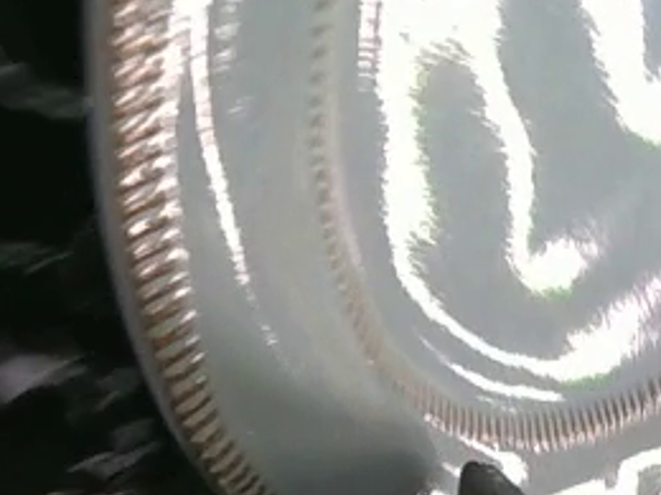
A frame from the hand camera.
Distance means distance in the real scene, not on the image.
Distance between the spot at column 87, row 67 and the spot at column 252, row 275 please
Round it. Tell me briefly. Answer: Estimated: 3 cm.
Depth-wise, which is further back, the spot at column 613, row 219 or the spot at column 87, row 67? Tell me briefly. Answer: The spot at column 613, row 219, by depth.
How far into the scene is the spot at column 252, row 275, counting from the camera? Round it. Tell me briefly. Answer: Around 13 cm.
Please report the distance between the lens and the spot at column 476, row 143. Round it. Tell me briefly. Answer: It's 15 cm away.
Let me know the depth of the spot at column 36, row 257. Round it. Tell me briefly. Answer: It's 11 cm away.
